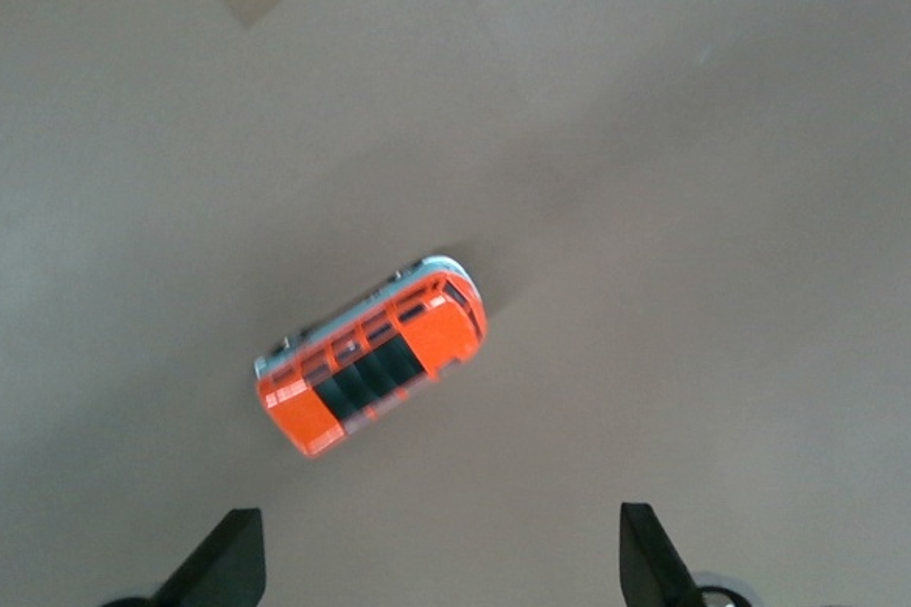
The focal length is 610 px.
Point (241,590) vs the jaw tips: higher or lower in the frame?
lower
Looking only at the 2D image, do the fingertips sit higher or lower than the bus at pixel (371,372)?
lower
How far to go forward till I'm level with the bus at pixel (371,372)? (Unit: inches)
~5.2 inches
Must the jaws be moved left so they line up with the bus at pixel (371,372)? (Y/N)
Y
